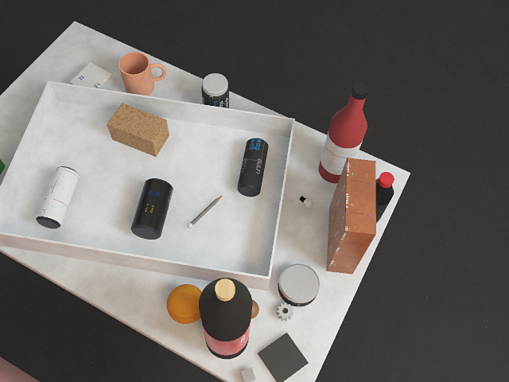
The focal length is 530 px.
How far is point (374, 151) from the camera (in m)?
2.10
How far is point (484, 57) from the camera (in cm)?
236.0
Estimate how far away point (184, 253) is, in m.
1.15
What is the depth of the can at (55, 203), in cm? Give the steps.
Physical span ≈ 13.9 cm
Edges: (46, 227), (69, 168)
Span in the image = √((69 - 46)² + (227 - 168)²) = 63 px
Distance = focal length · physical span / span in the image = 530 · 13.9 / 63 = 116.9 cm
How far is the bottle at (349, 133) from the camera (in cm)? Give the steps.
Physical span ≈ 7.0 cm
Edges: (330, 127), (362, 137)
Span in the image = √((362 - 330)² + (137 - 127)²) = 34 px
Distance = focal length · physical span / span in the image = 530 · 7.0 / 34 = 109.1 cm
